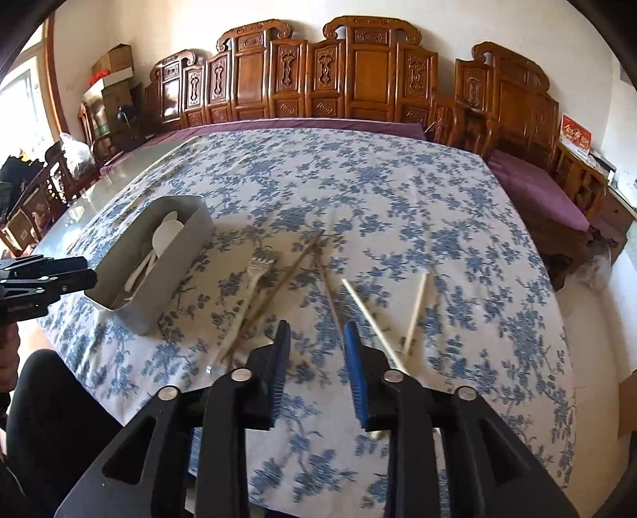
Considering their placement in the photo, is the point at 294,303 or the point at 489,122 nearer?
the point at 294,303

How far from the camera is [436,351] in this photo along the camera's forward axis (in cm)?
21.1

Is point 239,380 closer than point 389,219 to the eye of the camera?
Yes

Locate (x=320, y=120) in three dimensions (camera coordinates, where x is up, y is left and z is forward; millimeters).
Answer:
(759, -19, 1097)

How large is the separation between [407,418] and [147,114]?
2329mm

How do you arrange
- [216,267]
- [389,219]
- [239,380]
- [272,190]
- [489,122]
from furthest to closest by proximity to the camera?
[489,122] > [272,190] > [389,219] > [216,267] > [239,380]

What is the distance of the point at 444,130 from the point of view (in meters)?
0.727

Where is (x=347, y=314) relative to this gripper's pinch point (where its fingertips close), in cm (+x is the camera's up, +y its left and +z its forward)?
(-1.0, -3.0, 11.8)

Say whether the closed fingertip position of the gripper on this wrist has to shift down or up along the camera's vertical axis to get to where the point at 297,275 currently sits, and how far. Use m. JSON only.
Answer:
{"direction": "up", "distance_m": 0.029}

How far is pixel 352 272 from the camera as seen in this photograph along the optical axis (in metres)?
0.284

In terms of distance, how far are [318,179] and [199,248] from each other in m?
0.246

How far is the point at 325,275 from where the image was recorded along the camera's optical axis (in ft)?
0.925

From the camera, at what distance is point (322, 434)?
170 millimetres

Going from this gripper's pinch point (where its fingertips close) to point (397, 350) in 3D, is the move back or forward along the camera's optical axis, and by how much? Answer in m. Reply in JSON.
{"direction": "forward", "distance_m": 0.088}

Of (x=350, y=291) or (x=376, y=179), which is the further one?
(x=376, y=179)

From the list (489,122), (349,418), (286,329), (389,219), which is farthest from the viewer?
(489,122)

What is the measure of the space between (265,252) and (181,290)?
0.120m

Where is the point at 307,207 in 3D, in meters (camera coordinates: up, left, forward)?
(0.095, 0.015, 0.373)

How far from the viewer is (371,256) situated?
0.301 meters

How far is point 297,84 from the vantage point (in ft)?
3.537

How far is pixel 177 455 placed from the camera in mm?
45

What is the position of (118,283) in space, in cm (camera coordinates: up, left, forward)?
(-2.2, 29.3, 27.4)

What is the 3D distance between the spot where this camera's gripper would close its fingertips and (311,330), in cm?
11.1

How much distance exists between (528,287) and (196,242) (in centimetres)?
47.1

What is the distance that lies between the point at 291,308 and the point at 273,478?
17.0 centimetres

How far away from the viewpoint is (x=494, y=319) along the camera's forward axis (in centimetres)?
22.8

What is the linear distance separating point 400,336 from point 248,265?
0.195 m
